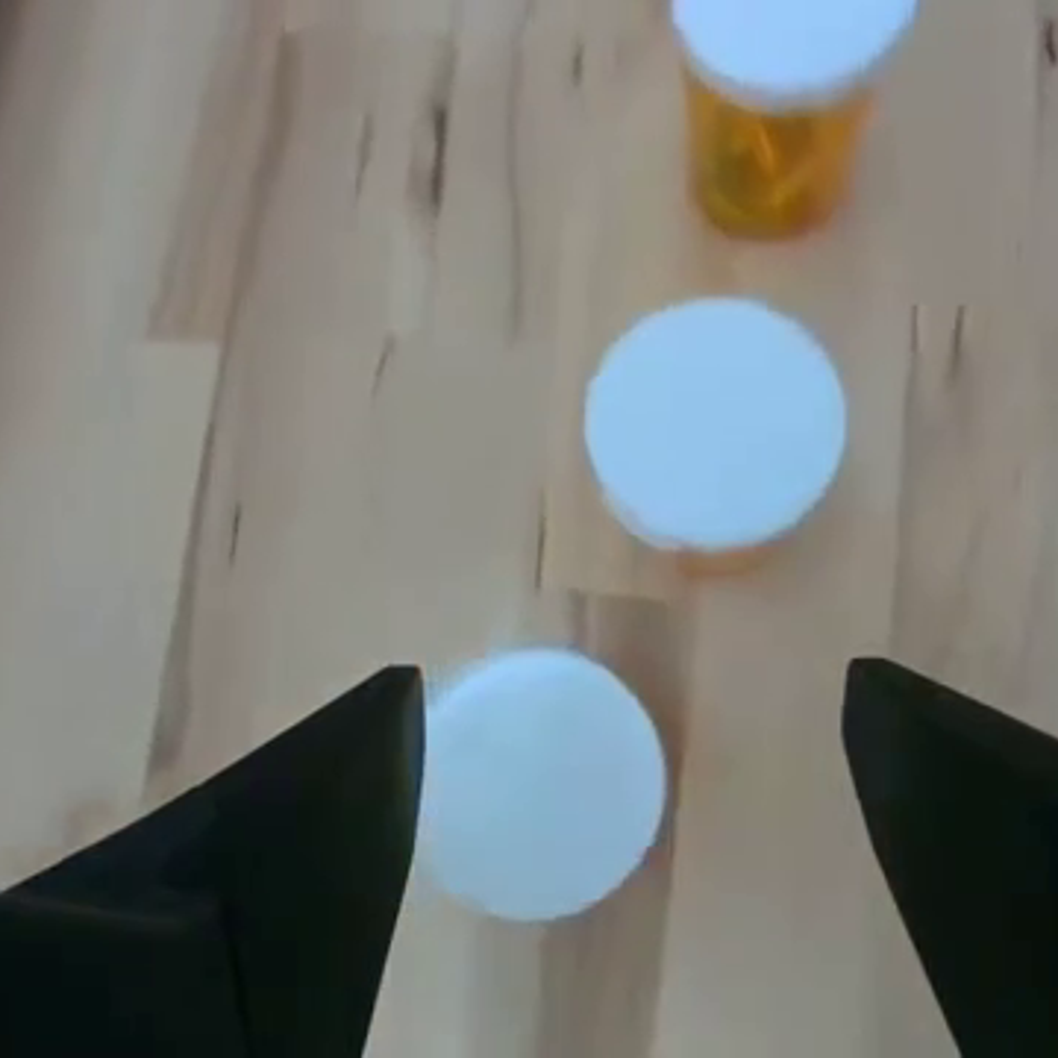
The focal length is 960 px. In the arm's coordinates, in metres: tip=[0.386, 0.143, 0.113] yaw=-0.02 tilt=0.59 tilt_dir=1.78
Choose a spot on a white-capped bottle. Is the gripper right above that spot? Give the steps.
White-capped bottle: pixel (539, 783)
Spot straight below the gripper: (649, 720)
Gap right in the picture ≈ -0.019 m
Gap up in the picture ≈ -0.010 m
Picture right, in the arm's axes = (cos(yaw), sin(yaw)) = (cos(-0.02), sin(-0.02)) = (1.000, -0.020)
Picture up, in the arm's axes = (-sin(yaw), cos(yaw)) = (0.020, 1.000)
Move = gap right × picture right + gap up × picture up = -0.019 × (1.000, -0.020) + (-0.010) × (0.020, 1.000) = (-0.019, -0.010) m
New position = tip + move = (0.386, 0.143) + (-0.019, -0.010) = (0.367, 0.133) m
Distance to move = √((-0.019)² + (-0.010)²) = 0.021 m
Lined up (within 0.02 m)? 0.021 ≥ 0.02, so no
